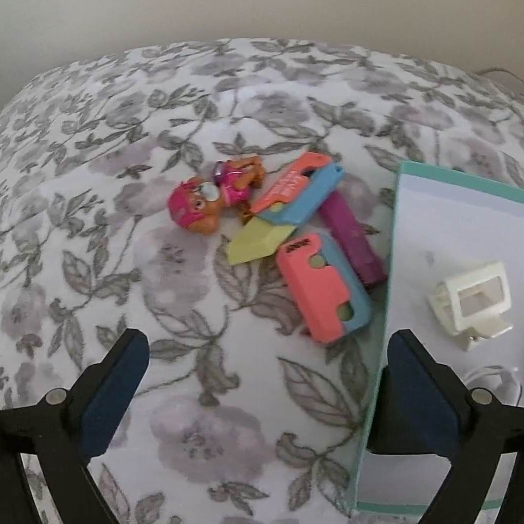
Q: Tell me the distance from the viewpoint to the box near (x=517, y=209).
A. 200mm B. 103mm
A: A.
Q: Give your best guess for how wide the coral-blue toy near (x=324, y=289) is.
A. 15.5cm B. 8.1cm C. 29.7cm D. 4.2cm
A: D.
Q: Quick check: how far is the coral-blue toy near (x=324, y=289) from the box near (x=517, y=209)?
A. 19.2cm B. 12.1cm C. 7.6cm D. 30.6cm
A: A.
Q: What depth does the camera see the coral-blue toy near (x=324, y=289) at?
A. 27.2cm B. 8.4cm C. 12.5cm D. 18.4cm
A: D.
